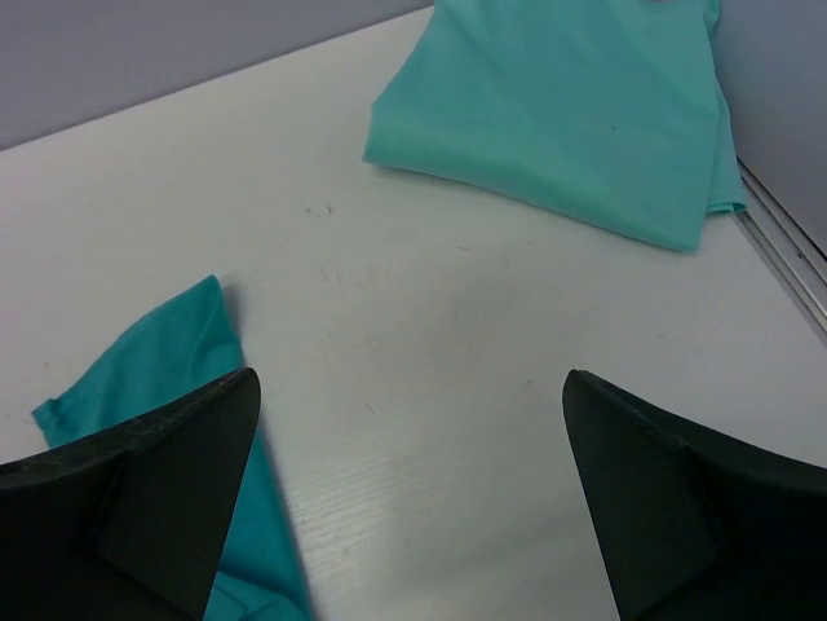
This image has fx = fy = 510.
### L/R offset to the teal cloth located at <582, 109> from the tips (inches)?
5.0 in to the right

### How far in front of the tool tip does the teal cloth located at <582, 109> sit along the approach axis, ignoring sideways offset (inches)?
10.5 in

